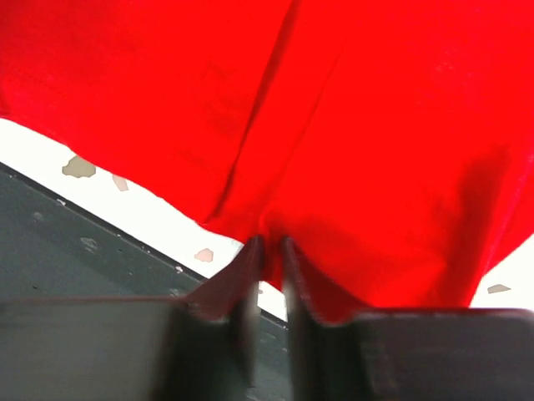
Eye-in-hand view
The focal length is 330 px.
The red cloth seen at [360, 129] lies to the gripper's right.
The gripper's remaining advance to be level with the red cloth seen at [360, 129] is 19 mm.
